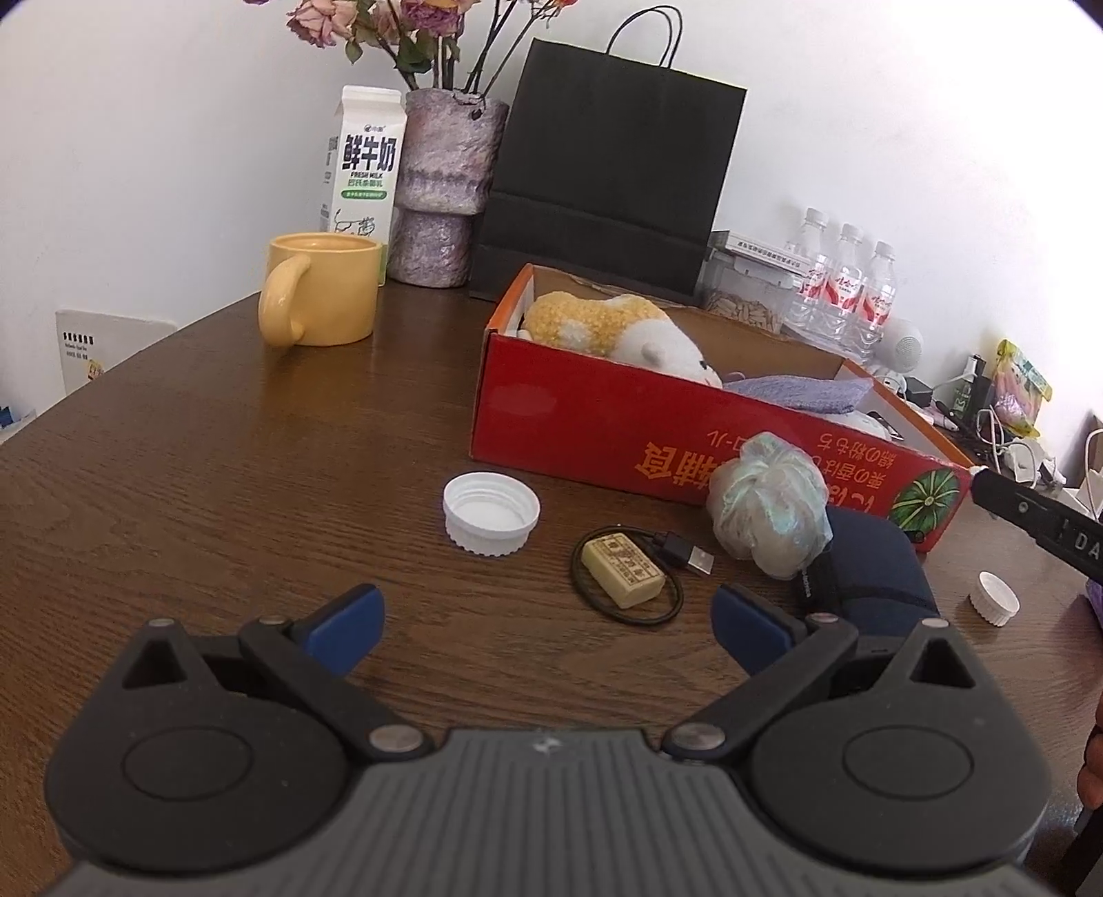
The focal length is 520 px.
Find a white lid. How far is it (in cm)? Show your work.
Position in the image: (491, 513)
Endpoints: (444, 514), (540, 514)
Apparent size = 540 - 444 = 96 px
Physical size: about 4.0 cm
Distance = focal length * physical size / apparent size = 520 * 4.0 / 96 = 21.7 cm
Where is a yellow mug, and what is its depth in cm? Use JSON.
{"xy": [321, 297], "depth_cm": 34.4}
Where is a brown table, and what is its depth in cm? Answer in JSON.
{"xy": [207, 484], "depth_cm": 20.5}
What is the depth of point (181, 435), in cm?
23.1
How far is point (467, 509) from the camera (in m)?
0.212
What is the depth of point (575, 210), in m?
0.533
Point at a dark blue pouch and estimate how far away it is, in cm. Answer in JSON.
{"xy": [873, 584], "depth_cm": 18.8}
